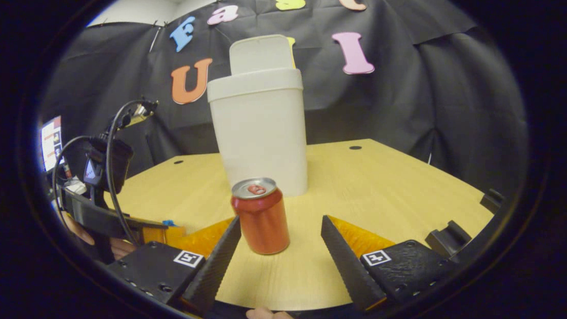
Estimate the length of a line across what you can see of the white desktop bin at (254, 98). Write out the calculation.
True size ~ 18.1 cm
Edge pixels: (216, 137), (305, 130)
Size in the image = sqrt((305 - 216)**2 + (137 - 130)**2) = 89 px
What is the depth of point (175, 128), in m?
0.847
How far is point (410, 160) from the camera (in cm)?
41.7
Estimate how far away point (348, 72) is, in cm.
65.1
